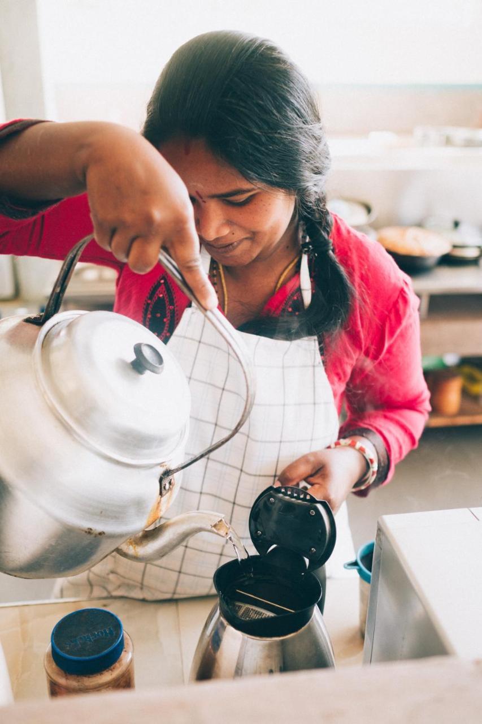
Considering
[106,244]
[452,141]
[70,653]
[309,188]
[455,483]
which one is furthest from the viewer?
[452,141]

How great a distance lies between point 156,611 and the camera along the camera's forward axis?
101 cm

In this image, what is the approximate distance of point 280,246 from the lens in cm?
116

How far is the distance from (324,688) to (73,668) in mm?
425

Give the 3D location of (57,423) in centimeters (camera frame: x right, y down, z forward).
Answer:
(-16, 5, 53)

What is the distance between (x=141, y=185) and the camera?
52 cm

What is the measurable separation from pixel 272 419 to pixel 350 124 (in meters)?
2.57

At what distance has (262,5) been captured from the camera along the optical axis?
2.81 m

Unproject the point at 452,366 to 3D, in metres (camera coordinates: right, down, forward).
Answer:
(1.14, 0.02, 3.33)

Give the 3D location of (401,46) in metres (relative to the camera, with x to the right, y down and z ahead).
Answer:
(0.80, -1.58, 3.07)

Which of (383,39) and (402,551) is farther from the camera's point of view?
(383,39)

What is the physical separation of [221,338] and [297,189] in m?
0.29

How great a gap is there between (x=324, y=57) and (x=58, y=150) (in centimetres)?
279

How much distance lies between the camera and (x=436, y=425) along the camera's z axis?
2.94m

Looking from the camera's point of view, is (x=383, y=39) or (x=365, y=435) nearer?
(x=365, y=435)

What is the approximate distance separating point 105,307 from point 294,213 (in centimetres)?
159

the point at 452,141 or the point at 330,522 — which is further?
the point at 452,141

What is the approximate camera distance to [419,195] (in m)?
3.02

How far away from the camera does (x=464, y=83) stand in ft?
9.18

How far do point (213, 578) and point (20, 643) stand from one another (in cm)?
42

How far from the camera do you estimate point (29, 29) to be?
87.9 inches

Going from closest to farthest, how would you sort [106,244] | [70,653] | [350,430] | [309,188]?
[106,244]
[70,653]
[309,188]
[350,430]

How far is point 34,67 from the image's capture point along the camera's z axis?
2.28 metres
